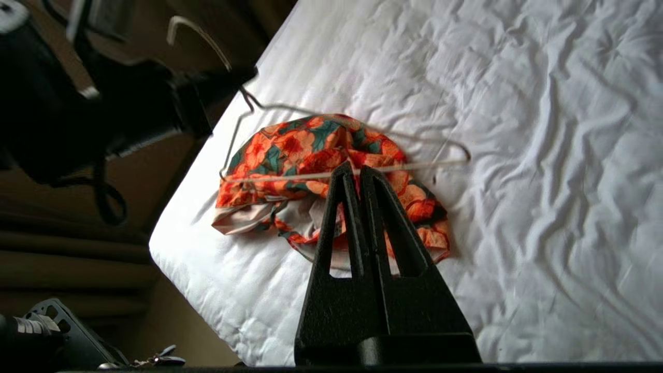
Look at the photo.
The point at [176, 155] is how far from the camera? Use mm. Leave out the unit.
1738
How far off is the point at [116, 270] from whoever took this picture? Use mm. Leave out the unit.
1474
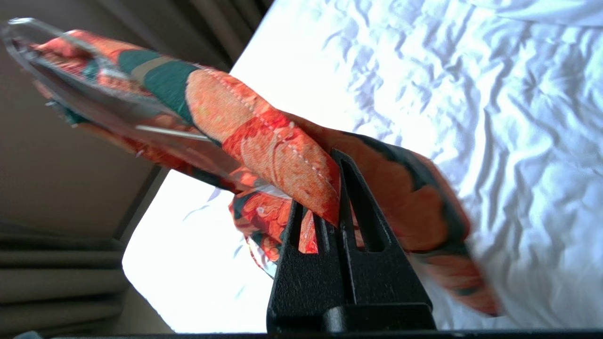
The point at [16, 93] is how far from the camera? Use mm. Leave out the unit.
1098
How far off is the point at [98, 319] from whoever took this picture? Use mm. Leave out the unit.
1479
